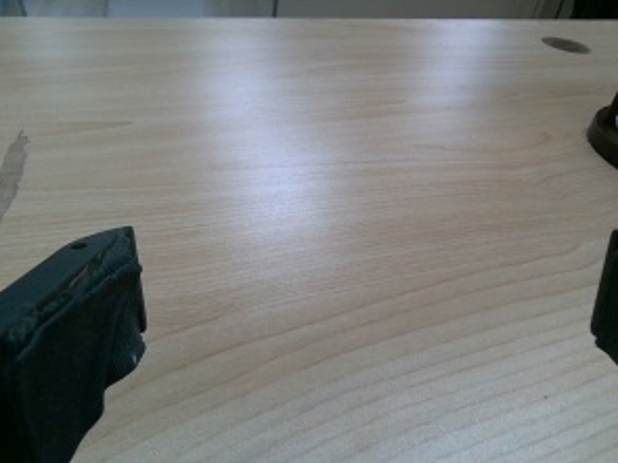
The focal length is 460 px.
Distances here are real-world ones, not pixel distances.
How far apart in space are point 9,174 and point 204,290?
0.116 meters

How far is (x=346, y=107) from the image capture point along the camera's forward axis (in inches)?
11.53

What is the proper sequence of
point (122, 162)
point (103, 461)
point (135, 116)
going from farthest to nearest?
point (135, 116) > point (122, 162) > point (103, 461)

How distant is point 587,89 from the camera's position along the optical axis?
1.192 ft

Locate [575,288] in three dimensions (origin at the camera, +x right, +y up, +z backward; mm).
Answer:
(108, -23, -180)

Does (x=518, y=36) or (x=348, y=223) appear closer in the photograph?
(x=348, y=223)

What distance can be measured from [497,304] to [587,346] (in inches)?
1.29

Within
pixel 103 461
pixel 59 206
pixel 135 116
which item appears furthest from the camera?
pixel 135 116

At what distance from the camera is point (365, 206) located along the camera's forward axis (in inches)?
8.33

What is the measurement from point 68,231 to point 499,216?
0.189 meters

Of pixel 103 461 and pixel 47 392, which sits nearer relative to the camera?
pixel 47 392

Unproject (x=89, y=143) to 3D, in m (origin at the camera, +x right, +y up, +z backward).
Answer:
(-0.111, 0.045, -0.233)

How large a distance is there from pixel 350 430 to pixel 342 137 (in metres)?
0.173

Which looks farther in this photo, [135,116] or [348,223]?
[135,116]

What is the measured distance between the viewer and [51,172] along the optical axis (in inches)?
8.28

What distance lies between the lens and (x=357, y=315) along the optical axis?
0.161 m

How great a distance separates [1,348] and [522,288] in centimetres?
17.3

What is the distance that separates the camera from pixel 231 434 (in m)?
0.124

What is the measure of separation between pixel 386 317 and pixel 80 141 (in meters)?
0.178

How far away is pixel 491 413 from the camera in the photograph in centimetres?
13.5

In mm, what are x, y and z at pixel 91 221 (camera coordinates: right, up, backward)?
(-89, 4, -187)

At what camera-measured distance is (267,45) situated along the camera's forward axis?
0.369 meters

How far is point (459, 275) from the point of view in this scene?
0.180 meters
